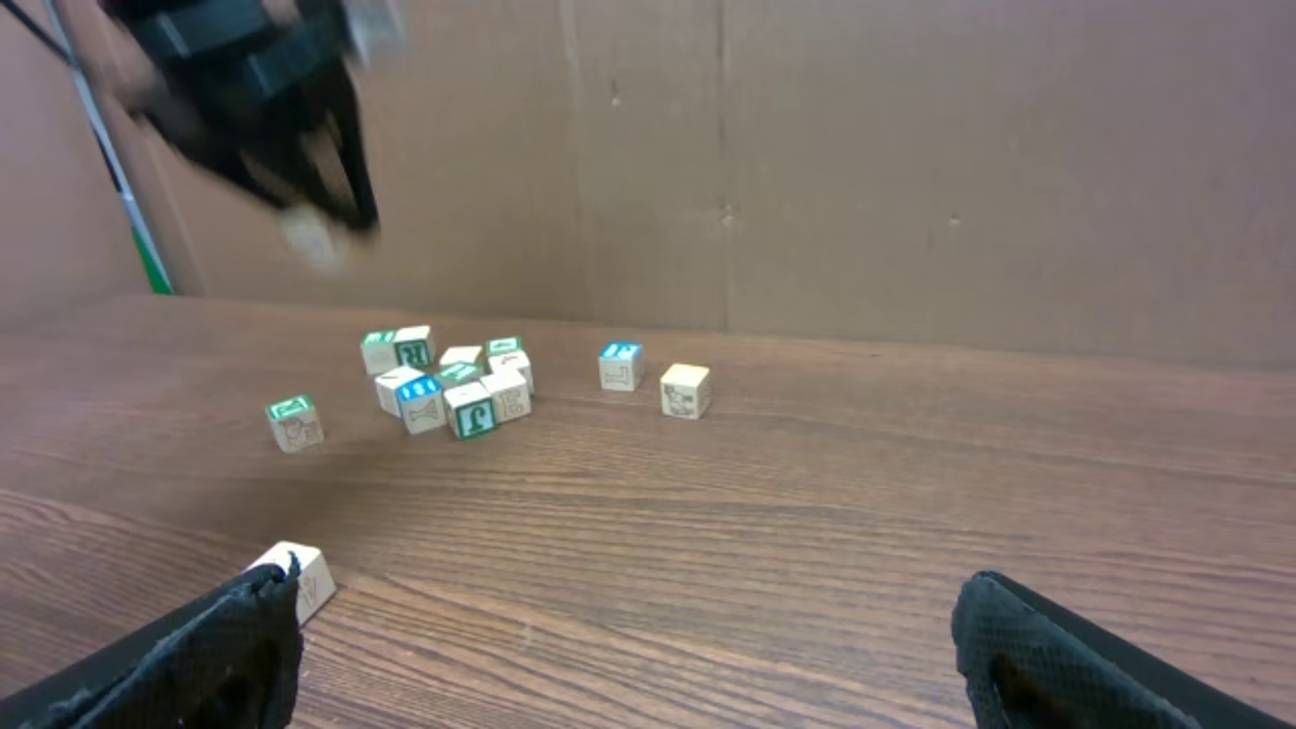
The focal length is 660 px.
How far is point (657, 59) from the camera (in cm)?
56.7
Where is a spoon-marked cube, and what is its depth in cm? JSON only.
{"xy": [622, 353], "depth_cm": 54.3}
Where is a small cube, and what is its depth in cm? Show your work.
Location: (685, 381)
Edge pixels: (685, 365), (685, 418)
Size in the image = 418 - 365 = 53 px
Actual size: about 4.0 cm
Distance from the camera = focal length * actual size / size in the image = 660 * 4.0 / 53 = 49.8 cm
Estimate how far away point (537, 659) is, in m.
0.313
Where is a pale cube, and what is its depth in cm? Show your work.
Location: (316, 588)
Edge pixels: (274, 547), (324, 603)
Size in the image = sqrt((324 - 274)^2 + (603 - 547)^2) = 75 px
Actual size: about 4.0 cm
Distance from the camera = focal length * actual size / size in the image = 660 * 4.0 / 75 = 35.2 cm
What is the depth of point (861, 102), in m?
0.526
